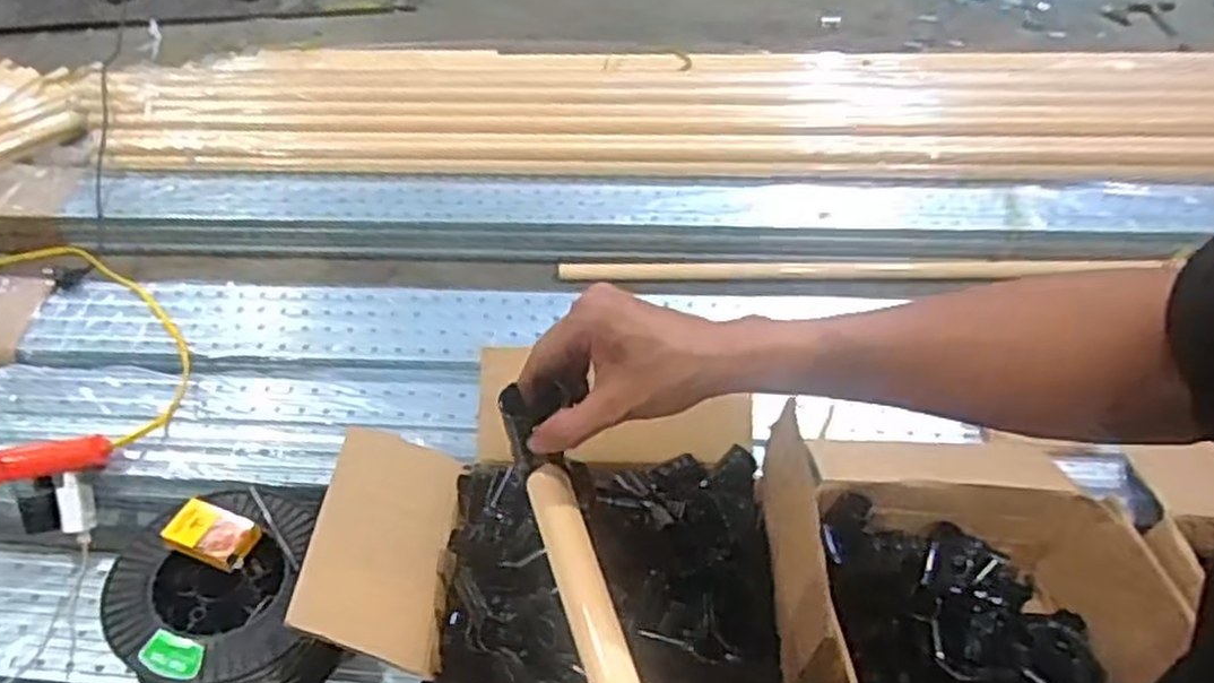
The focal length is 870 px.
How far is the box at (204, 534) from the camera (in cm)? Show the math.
Edge pixels: (170, 517), (251, 553)
True span: about 9.5 cm
Apparent span = sqrt((251 - 170)^2 + (553 - 517)^2) = 89 px
Depth = focal length * true span / apparent span = 870 * 9.5 / 89 = 92.9 cm
